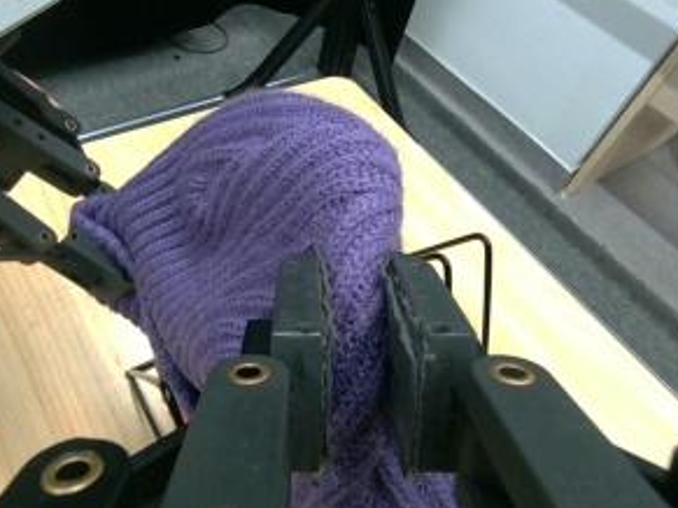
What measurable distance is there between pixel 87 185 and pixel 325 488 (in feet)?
0.612

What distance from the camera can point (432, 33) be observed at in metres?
1.610

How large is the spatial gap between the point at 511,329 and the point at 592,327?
0.077 m

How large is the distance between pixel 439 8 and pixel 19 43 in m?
1.182

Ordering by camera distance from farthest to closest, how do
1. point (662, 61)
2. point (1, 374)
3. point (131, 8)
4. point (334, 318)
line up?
1. point (131, 8)
2. point (662, 61)
3. point (1, 374)
4. point (334, 318)

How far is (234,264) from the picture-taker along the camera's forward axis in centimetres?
14.5

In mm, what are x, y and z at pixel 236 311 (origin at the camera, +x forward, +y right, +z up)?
(131, -27, -15)

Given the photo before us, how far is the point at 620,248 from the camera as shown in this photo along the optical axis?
1.372 m

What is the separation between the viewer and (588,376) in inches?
16.36

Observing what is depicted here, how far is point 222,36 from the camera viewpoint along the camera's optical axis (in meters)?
1.658

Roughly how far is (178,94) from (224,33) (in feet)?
1.188

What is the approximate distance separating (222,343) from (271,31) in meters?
1.798

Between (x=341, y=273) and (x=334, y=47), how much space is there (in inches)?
59.22

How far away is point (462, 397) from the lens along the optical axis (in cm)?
7.2

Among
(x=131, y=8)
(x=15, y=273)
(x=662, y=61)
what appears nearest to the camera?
(x=15, y=273)

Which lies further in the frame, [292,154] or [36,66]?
[36,66]

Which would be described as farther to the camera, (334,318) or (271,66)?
(271,66)

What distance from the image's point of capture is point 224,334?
12.8 centimetres

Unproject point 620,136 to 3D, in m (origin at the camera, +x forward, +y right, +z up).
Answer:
(1.326, 0.712, 0.298)

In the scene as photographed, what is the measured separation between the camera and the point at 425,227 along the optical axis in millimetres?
476

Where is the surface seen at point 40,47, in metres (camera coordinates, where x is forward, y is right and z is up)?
(1.319, -0.805, 0.557)

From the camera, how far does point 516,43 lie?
1.395 meters

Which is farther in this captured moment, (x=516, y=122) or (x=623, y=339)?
(x=516, y=122)
